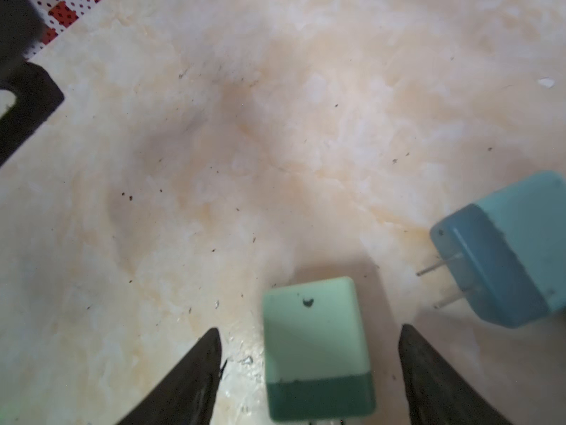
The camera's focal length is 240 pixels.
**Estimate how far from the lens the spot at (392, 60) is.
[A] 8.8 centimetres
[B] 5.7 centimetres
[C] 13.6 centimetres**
[C] 13.6 centimetres

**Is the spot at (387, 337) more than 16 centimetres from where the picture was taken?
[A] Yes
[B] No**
[B] No

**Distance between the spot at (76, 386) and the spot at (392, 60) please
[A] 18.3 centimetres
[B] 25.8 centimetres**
[B] 25.8 centimetres

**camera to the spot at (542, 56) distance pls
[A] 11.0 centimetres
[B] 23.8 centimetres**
[A] 11.0 centimetres

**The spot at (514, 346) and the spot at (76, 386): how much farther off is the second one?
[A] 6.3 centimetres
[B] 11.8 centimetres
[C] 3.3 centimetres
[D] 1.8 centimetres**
[A] 6.3 centimetres

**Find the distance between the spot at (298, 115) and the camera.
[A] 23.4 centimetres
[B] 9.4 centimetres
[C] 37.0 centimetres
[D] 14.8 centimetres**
[D] 14.8 centimetres

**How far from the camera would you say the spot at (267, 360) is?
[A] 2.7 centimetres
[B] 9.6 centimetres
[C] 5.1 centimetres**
[B] 9.6 centimetres

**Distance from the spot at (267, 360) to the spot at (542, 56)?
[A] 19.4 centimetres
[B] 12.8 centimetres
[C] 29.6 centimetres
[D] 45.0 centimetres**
[A] 19.4 centimetres

